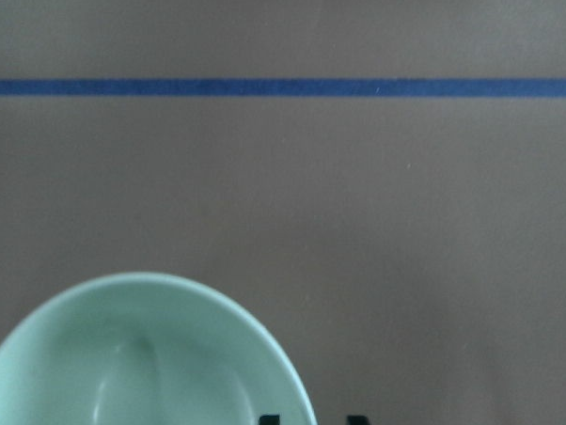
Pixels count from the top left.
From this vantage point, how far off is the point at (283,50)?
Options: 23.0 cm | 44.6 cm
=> 23.0 cm
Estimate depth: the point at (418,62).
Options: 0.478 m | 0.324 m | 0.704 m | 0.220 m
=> 0.220 m
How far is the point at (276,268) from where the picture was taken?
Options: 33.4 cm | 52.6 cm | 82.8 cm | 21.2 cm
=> 21.2 cm
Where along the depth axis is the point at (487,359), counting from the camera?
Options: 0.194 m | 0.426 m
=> 0.194 m
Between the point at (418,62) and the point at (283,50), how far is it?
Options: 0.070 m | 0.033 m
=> 0.070 m
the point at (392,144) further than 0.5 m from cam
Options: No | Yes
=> No
